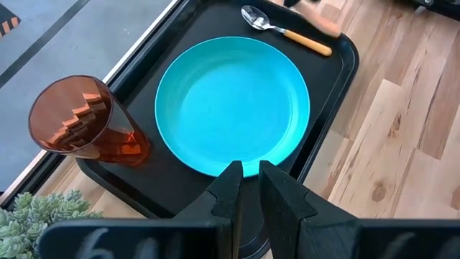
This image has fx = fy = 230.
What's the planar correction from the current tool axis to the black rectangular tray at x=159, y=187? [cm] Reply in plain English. The in-plane displacement from the gripper axis to the black rectangular tray at x=159, y=187 amounts to 12.7 cm to the left and 15.4 cm down.
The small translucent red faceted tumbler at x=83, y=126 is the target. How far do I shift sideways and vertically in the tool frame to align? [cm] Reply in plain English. The alignment correction needed for the small translucent red faceted tumbler at x=83, y=126 in the gripper frame is 20.3 cm to the left and 4.1 cm down.
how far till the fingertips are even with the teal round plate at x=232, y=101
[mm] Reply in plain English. For the fingertips to be even with the teal round plate at x=232, y=101, the arm must advance 312 mm.
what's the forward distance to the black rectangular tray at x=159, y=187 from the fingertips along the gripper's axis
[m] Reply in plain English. Moving straight along its axis, the tool tip reaches the level of the black rectangular tray at x=159, y=187 after 0.221 m.
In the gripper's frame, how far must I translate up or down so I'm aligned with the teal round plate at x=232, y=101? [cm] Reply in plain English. For the arm to point straight at the teal round plate at x=232, y=101, its up/down shift in the tool frame is 3.5 cm down.
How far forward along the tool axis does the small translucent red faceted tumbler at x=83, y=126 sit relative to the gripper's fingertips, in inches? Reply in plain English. Projected onto the approach axis, the distance from the fingertips to the small translucent red faceted tumbler at x=83, y=126 comes to 7.3 in.
